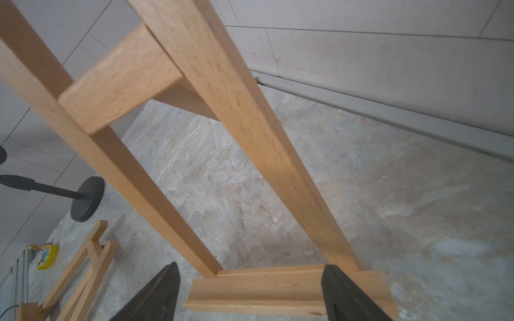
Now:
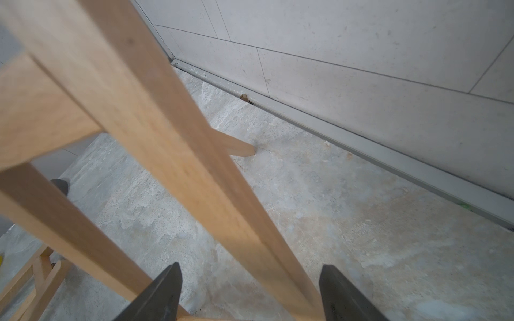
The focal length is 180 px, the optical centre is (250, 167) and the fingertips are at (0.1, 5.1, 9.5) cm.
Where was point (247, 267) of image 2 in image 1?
[281, 195]
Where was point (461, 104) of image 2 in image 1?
[471, 50]
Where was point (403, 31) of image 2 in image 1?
out of view
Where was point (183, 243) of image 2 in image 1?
[213, 217]
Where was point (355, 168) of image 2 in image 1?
[370, 130]
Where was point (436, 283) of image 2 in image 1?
[453, 224]
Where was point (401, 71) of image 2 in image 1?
[410, 26]
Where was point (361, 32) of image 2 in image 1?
out of view
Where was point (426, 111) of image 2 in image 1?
[437, 63]
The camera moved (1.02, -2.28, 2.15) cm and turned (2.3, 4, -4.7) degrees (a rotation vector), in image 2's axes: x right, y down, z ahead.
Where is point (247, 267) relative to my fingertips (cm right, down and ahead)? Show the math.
In image 1: (281, 195)
Lens distortion: small
With the camera's turn undone = (281, 195) rotated by (-2.3, -4, 4.7) degrees = (266, 204)
Parallax in y = 204 - 267 = -63 px
Pixels from centre = 204 - 167 = 37 px
Depth = (focal length * move down - pixels from centre * move ahead) / parallax = (180 * (-2.28) - 37 * 2.15) / (-63) = (-410.4 - 79.55) / (-63) = -489.95 / (-63) = 7.8 cm
Right of the camera: about -0.1 cm
Down from the camera: about 4.0 cm
From the fingertips = (right, down, depth) - fingertips = (-0.1, 4.0, 7.8) - (0.1, 5.1, 9.5) = (-0.2, -1.1, -1.7) cm
If I closed now, would that point be between the fingertips? maybe
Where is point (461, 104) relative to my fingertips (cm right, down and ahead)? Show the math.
In image 1: (471, 50)
Lens distortion: small, but non-square pixels can throw off triangulation
Depth by eye: about 14.4 cm
Right of the camera: about 16.9 cm
Down from the camera: about -4.7 cm
From the fingertips = (right, down, depth) - fingertips = (16.9, -4.7, 14.4) - (0.1, 5.1, 9.5) = (16.8, -9.8, 4.9) cm
If I closed now, would that point be between the fingertips? no
